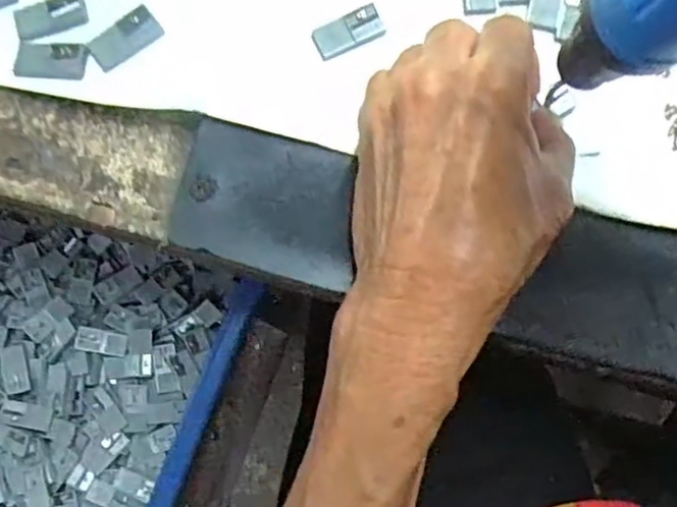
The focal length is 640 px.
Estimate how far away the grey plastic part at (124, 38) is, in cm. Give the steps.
Edge pixels: (94, 60), (155, 17)
Real size ~ 2.9 cm
Size in the image = sqrt((155 - 94)**2 + (60 - 17)**2) = 75 px
Distance = focal length * real size / size in the image = 640 * 2.9 / 75 = 24.7 cm
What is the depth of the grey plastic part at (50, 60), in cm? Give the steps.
Edge pixels: (15, 59), (86, 62)
Real size ~ 2.8 cm
Size in the image = sqrt((86 - 15)**2 + (62 - 59)**2) = 71 px
Distance = focal length * real size / size in the image = 640 * 2.8 / 71 = 25.2 cm
